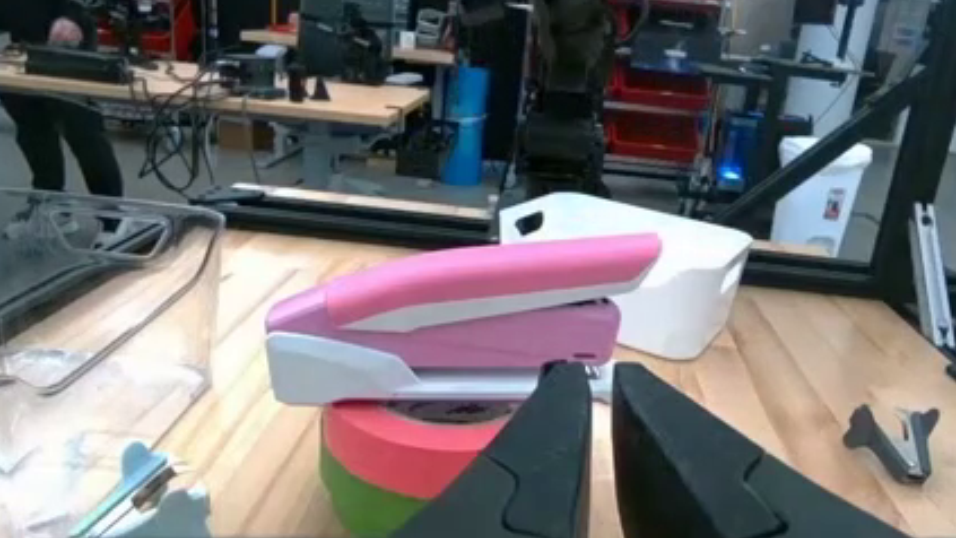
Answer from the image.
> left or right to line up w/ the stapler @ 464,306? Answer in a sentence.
I'd say left.
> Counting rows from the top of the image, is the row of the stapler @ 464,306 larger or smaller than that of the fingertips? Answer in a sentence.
The row number is smaller for the stapler @ 464,306.
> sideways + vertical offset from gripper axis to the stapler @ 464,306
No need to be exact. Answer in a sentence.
Move the gripper 41 millimeters to the left and 61 millimeters down.
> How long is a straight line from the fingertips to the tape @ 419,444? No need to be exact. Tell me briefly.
Around 209 millimeters to the tape @ 419,444.
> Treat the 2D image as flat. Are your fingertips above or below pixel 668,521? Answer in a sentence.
The fingertips appear above pixel 668,521 in the 2D image.
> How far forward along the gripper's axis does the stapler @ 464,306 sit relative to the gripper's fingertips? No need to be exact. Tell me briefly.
Around 185 millimeters to go.
